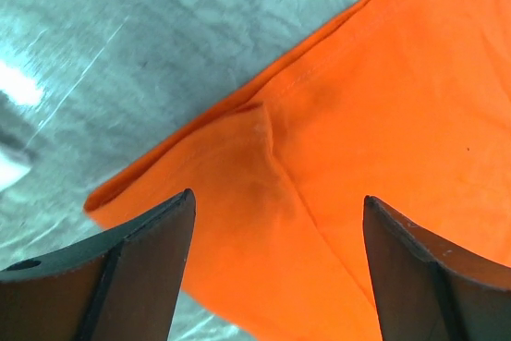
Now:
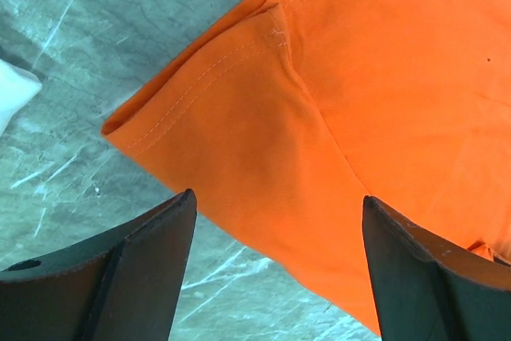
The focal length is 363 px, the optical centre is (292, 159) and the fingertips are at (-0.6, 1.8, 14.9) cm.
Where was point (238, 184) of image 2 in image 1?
[214, 256]
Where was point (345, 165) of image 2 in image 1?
[321, 242]
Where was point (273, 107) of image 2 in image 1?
[254, 189]
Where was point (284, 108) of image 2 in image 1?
[264, 191]
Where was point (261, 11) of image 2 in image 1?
[246, 107]
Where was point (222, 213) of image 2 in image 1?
[196, 282]
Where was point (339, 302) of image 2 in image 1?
out of view
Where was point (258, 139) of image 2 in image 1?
[236, 217]
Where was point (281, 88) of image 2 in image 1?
[262, 172]
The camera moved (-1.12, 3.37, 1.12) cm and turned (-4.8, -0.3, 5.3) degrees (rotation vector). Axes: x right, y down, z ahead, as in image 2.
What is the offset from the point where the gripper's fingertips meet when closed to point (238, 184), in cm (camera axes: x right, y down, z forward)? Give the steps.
Same point in image 1: (214, 256)
Lens distortion: small
Without the rotation = (214, 256) rotated by (4.8, 0.3, -5.3) degrees = (225, 231)
Parallax in y = 231 - 184 = 47 px
Pixels from centre = 231 - 159 = 72 px
Depth = (focal length * move down - pixels from centre * move ahead) / parallax = (363 * 3.37 - 72 * 1.12) / 47 = (1223.31 - 80.64) / 47 = 1142.67 / 47 = 24.3 cm
Right of the camera = (x - centre x) * depth / focal length = (238 - 292) * 24.3 / 363 = -3.6 cm
Down from the camera = (y - centre y) * depth / focal length = (184 - 159) * 24.3 / 363 = 1.7 cm
Offset = (right, down, depth) - fingertips = (-3.6, 1.7, 24.3) - (-0.6, 1.8, 14.9) = (-3.0, -0.1, 9.4) cm
Between the fingers? no
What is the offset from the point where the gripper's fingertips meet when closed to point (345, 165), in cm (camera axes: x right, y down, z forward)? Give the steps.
Same point in image 1: (321, 242)
Lens distortion: small
Without the rotation = (321, 242) rotated by (4.8, 0.3, -5.3) degrees = (329, 208)
Parallax in y = 208 - 165 = 43 px
Pixels from centre = 208 - 159 = 49 px
Depth = (focal length * move down - pixels from centre * move ahead) / parallax = (363 * 3.37 - 49 * 1.12) / 43 = (1223.31 - 54.88) / 43 = 1168.43 / 43 = 27.2 cm
Right of the camera = (x - centre x) * depth / focal length = (345 - 292) * 27.2 / 363 = 4.0 cm
Down from the camera = (y - centre y) * depth / focal length = (165 - 159) * 27.2 / 363 = 0.4 cm
Offset = (right, down, depth) - fingertips = (4.0, 0.4, 27.2) - (-0.6, 1.8, 14.9) = (4.6, -1.4, 12.3) cm
Between the fingers? no
